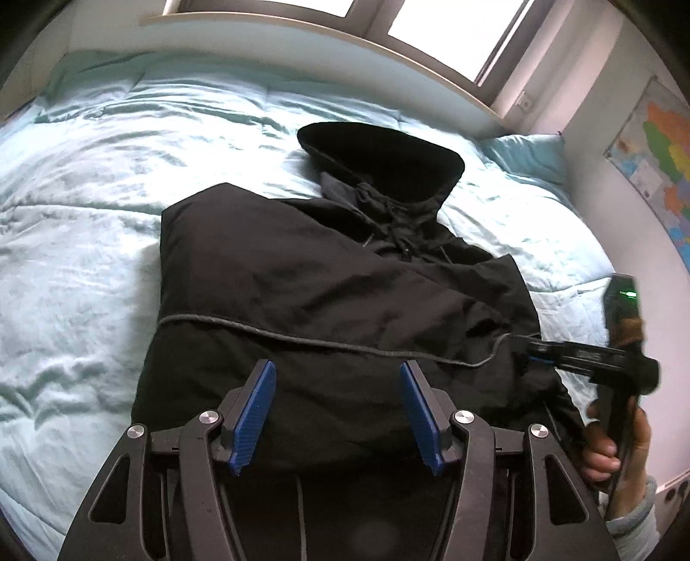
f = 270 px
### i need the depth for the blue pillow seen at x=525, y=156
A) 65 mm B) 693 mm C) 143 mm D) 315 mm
B)

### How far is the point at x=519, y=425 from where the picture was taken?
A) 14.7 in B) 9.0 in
B)

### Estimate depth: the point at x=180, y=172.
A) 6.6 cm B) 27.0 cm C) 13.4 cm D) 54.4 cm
B)

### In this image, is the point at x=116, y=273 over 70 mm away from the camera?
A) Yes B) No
A)

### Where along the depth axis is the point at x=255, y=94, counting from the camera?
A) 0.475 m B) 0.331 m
A)

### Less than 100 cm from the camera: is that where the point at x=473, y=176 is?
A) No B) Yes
B)

